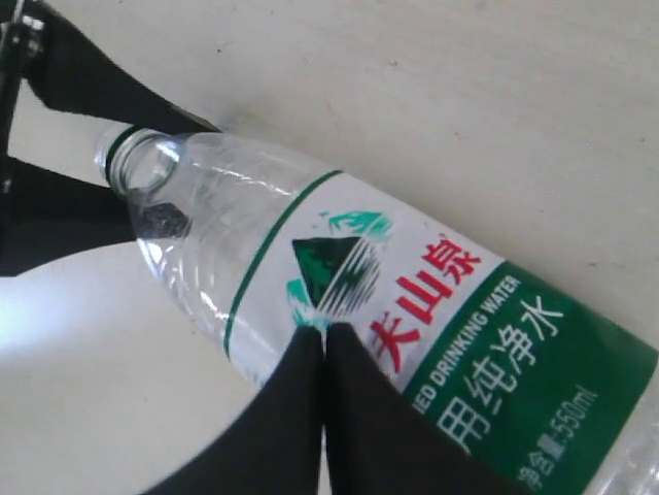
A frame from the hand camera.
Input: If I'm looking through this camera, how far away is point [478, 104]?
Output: 6.0 inches
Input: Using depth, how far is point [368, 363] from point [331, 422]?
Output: 0.5 inches
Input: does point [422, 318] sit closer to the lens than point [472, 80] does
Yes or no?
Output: Yes
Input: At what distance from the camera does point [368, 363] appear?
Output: 3.8 inches
